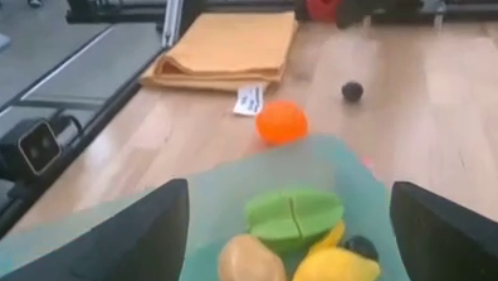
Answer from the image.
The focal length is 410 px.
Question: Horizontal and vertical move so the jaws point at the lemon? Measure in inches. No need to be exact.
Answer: 1 in right / 4 in down

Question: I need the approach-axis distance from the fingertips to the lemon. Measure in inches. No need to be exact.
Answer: 4 in

